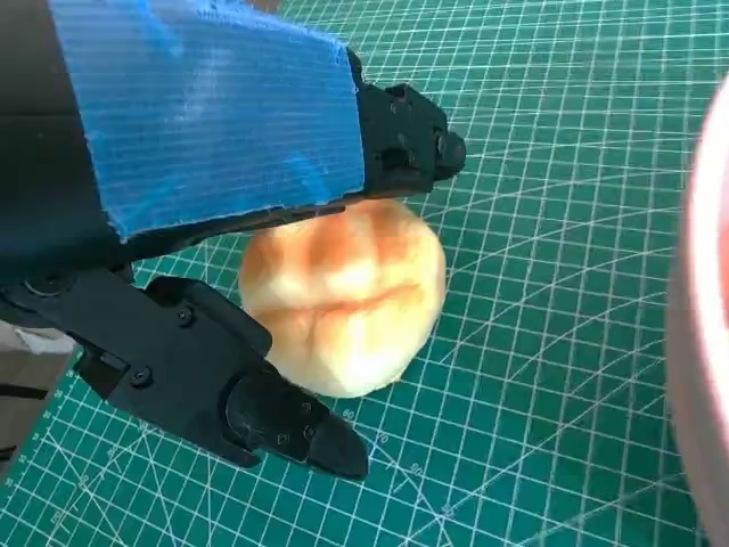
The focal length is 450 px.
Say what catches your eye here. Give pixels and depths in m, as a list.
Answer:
- roll (347, 296): 0.144 m

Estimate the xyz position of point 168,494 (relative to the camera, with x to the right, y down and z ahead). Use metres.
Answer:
(-0.077, 0.086, 0.175)

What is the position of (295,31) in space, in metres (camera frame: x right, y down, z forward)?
(-0.011, -0.039, 0.071)

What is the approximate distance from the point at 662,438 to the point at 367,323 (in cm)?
9.8

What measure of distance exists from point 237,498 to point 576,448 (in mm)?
121

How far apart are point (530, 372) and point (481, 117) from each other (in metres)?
0.126

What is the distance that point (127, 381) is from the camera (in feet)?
0.246

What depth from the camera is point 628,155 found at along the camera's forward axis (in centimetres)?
18.5

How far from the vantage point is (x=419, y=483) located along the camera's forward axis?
15.1 cm

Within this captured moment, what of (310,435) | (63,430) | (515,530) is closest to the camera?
(310,435)

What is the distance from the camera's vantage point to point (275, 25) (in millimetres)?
68

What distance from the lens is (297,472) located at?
16.4 cm

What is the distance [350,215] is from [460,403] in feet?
0.253

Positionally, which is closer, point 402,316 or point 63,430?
point 402,316

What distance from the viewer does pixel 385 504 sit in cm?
15.1

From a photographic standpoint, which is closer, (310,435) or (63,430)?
(310,435)

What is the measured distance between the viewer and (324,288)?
0.145 m

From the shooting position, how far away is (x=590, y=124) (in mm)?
198
